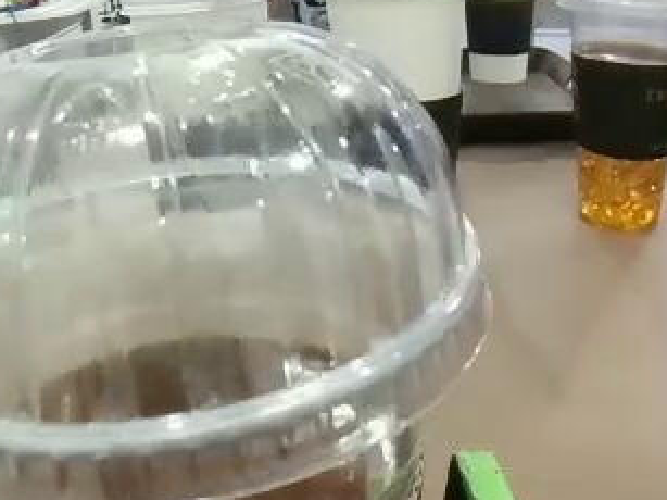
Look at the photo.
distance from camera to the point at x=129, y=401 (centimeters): 8
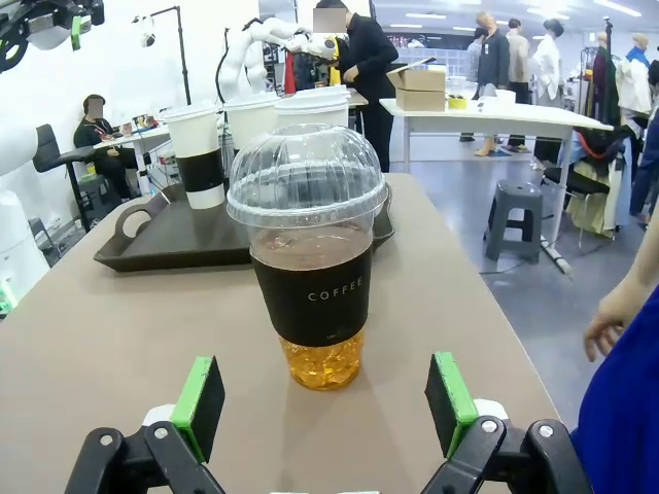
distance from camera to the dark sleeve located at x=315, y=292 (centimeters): 21
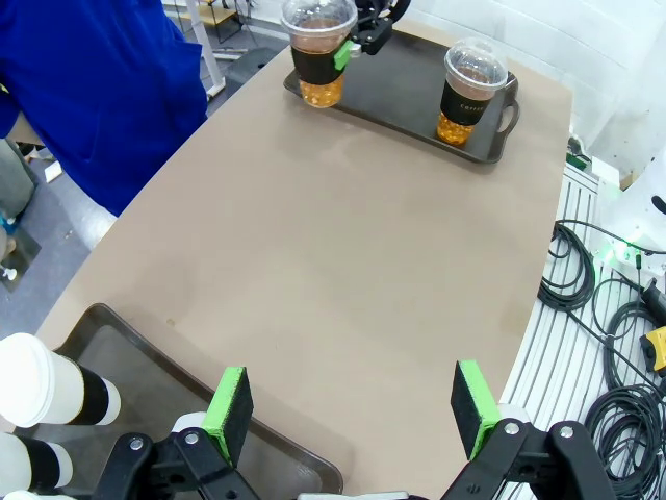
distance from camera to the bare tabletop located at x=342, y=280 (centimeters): 48
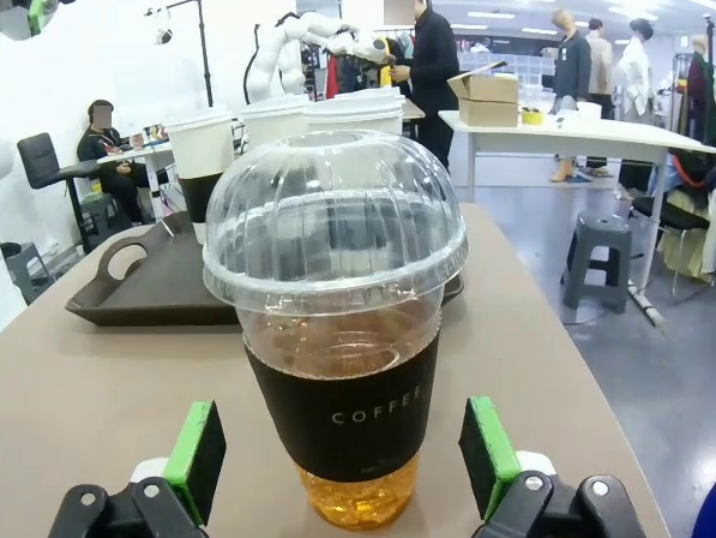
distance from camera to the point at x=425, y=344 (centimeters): 14
